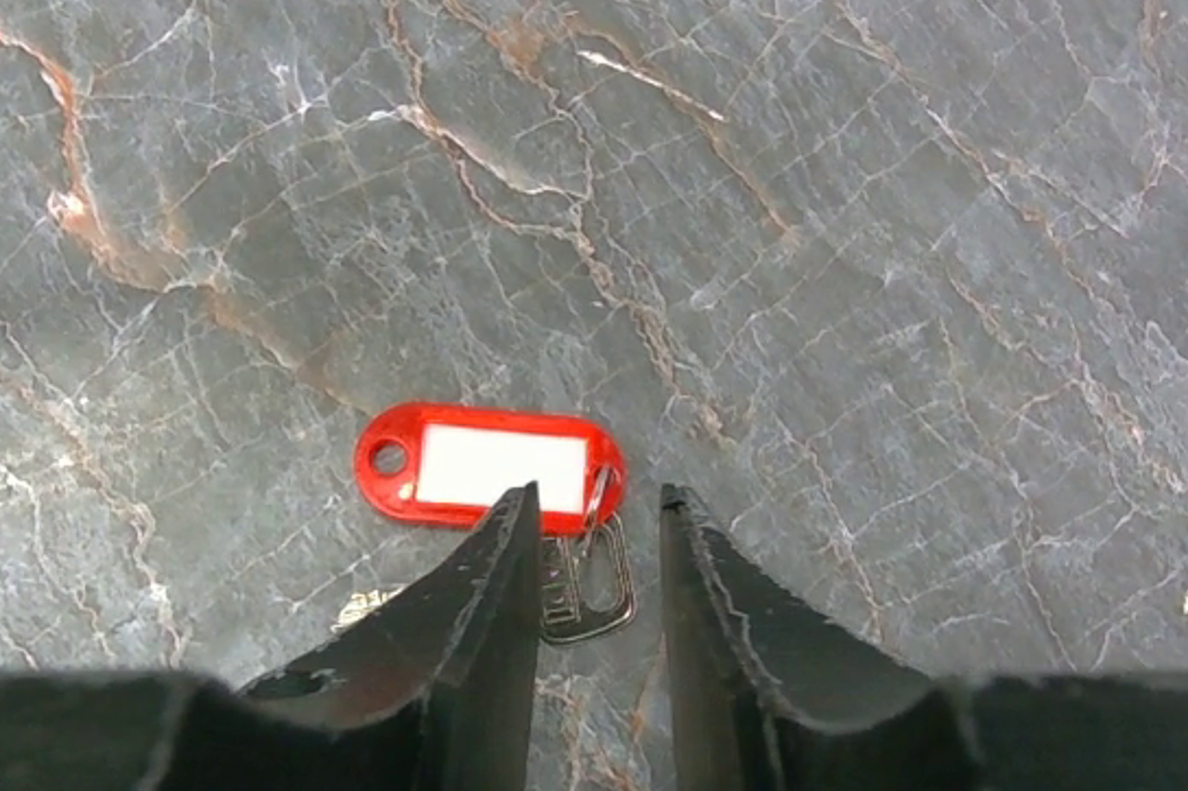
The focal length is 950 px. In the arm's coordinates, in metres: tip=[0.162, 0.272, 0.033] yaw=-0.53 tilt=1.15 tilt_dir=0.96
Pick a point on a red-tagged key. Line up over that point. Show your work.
Red-tagged key: at (442, 453)
Spot straight below the gripper: (578, 523)
Error right in the picture ≈ -0.025 m
Error up in the picture ≈ 0.012 m
Picture right, in the arm's axes = (cos(yaw), sin(yaw)) = (cos(-0.53), sin(-0.53)) = (0.863, -0.506)
Picture up, in the arm's axes = (-sin(yaw), cos(yaw)) = (0.506, 0.863)
Move = error right × picture right + error up × picture up = -0.025 × (0.863, -0.506) + 0.012 × (0.506, 0.863) = (-0.016, 0.023) m
New position = tip + move = (0.162, 0.272) + (-0.016, 0.023) = (0.146, 0.295) m
Length of the move = √((-0.016)² + 0.023²) = 0.028 m
Lined up before the move (within 0.02 m)? 0.028 ≥ 0.02, so no
